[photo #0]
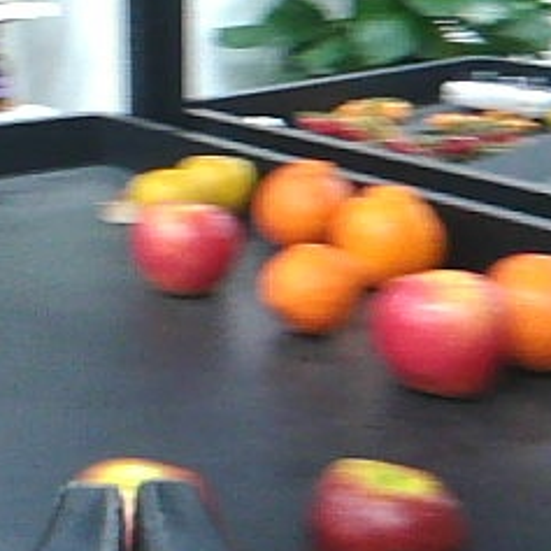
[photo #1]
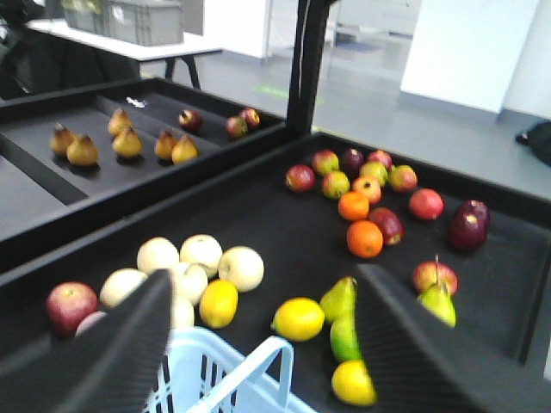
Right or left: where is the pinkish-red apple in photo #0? Right.
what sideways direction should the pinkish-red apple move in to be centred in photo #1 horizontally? Right.
